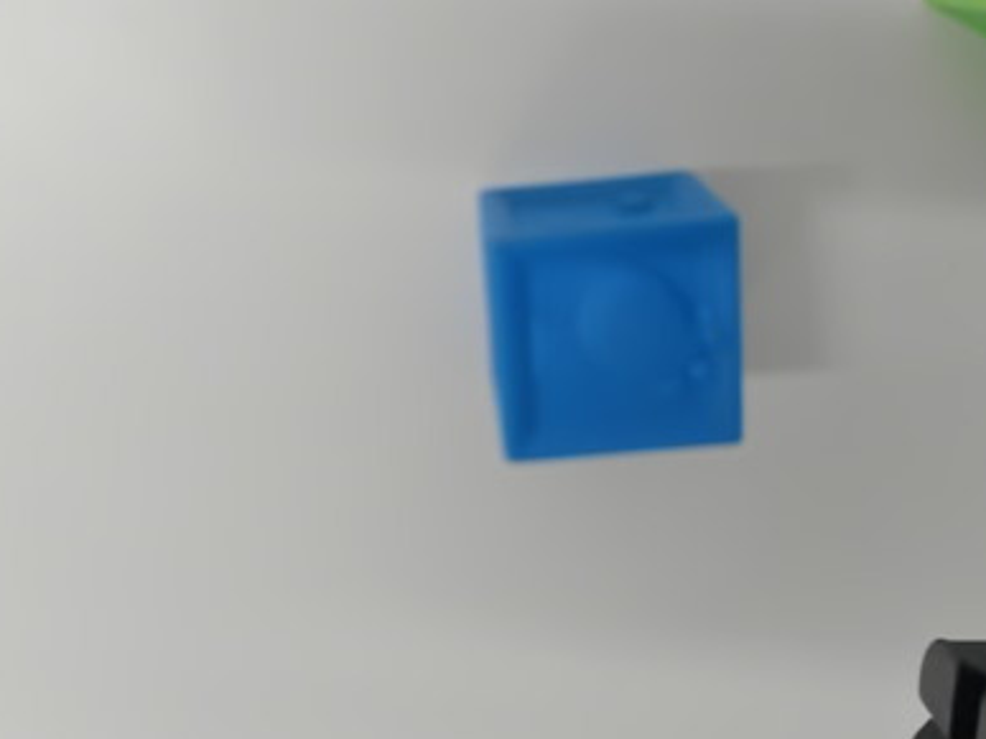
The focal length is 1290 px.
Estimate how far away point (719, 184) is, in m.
0.33
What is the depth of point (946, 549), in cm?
35.5
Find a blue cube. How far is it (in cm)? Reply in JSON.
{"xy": [612, 273], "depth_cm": 28.4}
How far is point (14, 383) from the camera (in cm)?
33.8
